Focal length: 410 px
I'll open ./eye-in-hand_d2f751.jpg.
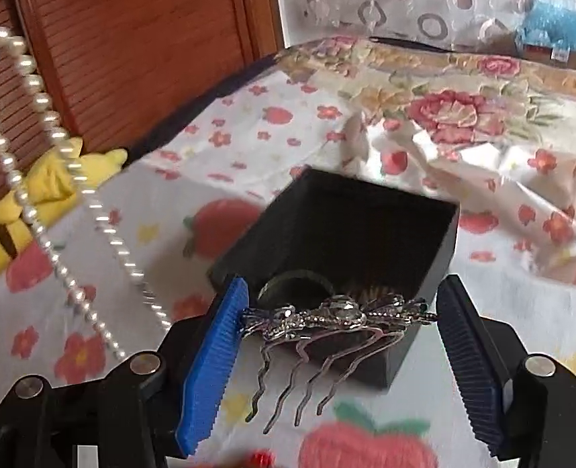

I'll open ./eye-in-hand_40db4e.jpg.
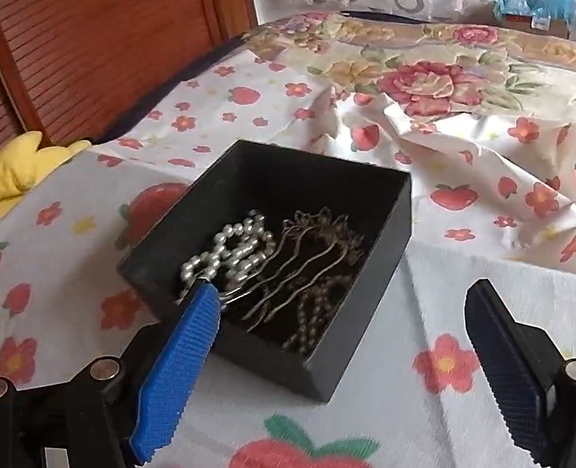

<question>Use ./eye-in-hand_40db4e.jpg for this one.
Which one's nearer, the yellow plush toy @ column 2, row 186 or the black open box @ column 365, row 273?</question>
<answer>I'd say the black open box.</answer>
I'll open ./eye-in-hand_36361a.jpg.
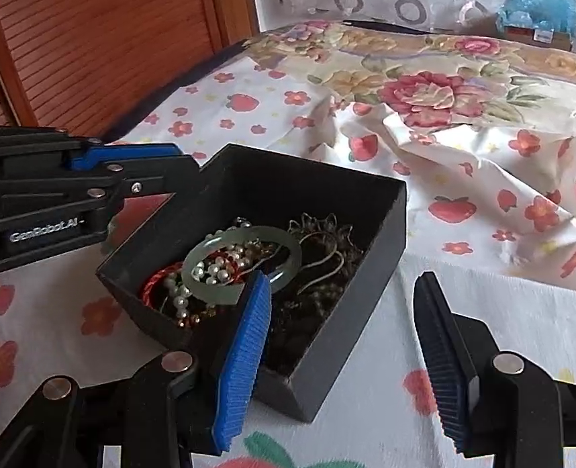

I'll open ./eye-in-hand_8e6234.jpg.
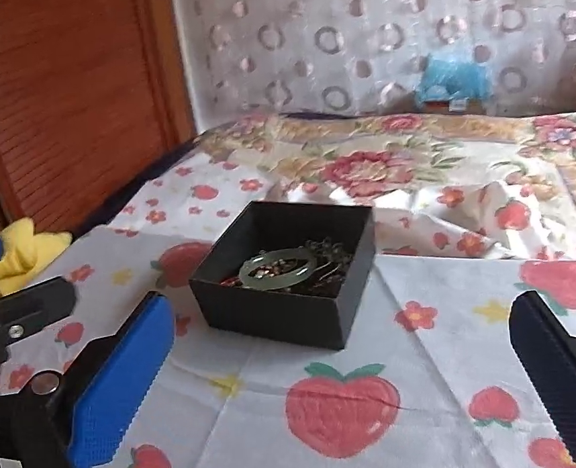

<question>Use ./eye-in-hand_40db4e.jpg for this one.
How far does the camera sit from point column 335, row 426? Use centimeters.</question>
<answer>It's 19.4 centimeters away.</answer>
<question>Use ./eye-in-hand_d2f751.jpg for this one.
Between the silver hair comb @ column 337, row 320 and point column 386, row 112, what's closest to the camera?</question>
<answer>The silver hair comb @ column 337, row 320 is closer to the camera.</answer>
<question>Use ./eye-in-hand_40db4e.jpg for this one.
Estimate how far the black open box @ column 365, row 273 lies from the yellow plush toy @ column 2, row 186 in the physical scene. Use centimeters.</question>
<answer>Close to 62.0 centimeters.</answer>
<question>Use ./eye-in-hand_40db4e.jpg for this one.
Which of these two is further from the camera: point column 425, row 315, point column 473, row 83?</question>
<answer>My answer is point column 473, row 83.</answer>
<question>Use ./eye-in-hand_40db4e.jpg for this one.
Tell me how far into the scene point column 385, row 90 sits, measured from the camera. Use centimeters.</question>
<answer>Close to 92.5 centimeters.</answer>
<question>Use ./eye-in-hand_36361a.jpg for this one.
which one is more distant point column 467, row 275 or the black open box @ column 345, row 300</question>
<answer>Point column 467, row 275 is the more distant one.</answer>
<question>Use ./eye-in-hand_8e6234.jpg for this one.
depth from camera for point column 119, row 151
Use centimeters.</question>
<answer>It's 121.0 centimeters away.</answer>
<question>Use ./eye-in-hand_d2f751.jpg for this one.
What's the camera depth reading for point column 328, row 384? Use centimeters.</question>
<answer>Depth: 25.3 centimeters.</answer>
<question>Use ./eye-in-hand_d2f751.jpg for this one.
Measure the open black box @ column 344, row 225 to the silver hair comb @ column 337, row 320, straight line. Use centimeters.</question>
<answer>Around 22.5 centimeters, point to point.</answer>
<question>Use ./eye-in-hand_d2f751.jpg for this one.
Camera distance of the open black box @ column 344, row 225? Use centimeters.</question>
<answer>33.5 centimeters, roughly.</answer>
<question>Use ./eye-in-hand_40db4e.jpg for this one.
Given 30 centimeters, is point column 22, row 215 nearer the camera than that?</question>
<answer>Nope</answer>
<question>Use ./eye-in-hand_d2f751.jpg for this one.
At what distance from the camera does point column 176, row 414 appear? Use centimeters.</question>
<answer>7.4 centimeters.</answer>
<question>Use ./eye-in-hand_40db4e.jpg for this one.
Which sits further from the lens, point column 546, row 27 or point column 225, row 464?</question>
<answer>My answer is point column 546, row 27.</answer>
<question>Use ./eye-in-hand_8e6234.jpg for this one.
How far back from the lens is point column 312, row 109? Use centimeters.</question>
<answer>That's 219.4 centimeters.</answer>
